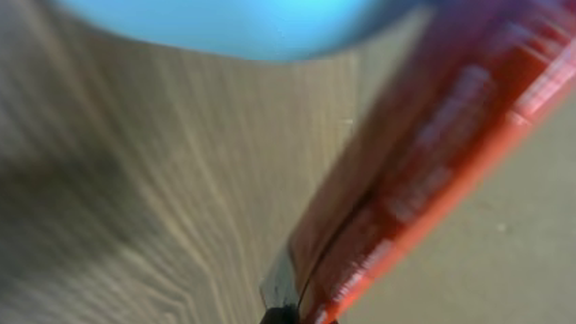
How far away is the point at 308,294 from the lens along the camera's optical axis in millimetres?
81

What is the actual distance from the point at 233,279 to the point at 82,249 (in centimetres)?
9.5

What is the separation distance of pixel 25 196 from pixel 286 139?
11.5 cm

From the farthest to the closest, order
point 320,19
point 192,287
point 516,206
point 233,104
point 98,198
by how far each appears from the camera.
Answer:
point 516,206 → point 192,287 → point 233,104 → point 98,198 → point 320,19

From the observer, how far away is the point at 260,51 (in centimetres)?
6.6

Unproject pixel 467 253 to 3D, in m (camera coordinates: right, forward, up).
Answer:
(0.145, 0.348, -0.074)

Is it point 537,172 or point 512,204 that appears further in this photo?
point 512,204

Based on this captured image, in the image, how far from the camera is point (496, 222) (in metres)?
0.304

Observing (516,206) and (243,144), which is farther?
(516,206)

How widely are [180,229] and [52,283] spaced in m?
0.046

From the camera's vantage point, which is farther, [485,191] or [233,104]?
[485,191]

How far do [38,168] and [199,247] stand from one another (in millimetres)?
78

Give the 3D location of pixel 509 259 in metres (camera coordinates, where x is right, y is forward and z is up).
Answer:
(0.168, 0.325, -0.074)

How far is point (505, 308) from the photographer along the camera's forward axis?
377 millimetres

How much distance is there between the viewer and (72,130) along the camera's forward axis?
0.098 metres

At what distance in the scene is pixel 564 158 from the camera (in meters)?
0.238

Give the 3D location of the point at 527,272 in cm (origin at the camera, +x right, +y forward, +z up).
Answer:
(18.2, 32.5, -8.4)

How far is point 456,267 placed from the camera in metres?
0.371

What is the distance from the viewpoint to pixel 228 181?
0.536ft

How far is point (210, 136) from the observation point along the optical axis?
0.471ft

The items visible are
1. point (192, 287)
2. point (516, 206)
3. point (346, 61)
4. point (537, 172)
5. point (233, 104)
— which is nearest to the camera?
point (233, 104)

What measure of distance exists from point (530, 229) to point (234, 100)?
0.791ft

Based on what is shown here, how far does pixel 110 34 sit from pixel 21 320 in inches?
2.74
